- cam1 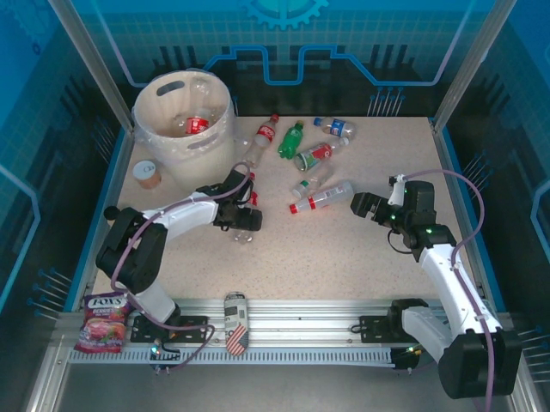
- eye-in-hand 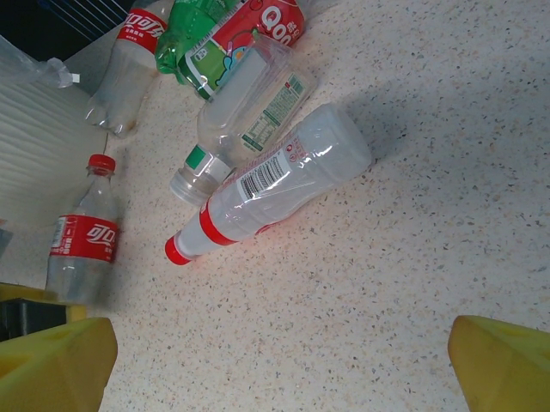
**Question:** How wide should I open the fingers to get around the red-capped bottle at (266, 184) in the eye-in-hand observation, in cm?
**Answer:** 5.0 centimeters

